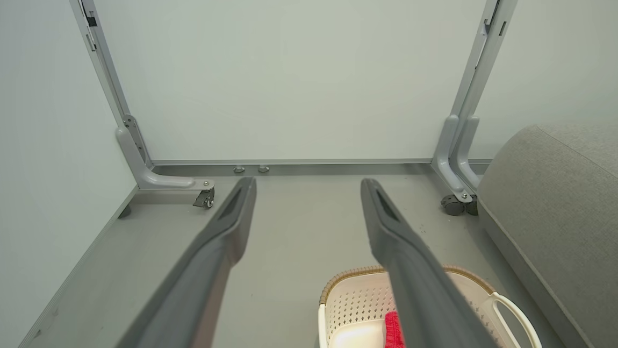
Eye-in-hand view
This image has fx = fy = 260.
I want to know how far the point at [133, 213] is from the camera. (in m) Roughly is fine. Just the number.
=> 0.76
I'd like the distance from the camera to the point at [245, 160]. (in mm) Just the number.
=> 859
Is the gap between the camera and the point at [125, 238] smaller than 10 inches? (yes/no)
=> no
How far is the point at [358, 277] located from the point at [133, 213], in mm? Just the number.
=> 680
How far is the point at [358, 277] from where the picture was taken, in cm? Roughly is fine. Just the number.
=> 46
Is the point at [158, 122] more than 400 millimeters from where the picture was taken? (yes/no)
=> yes
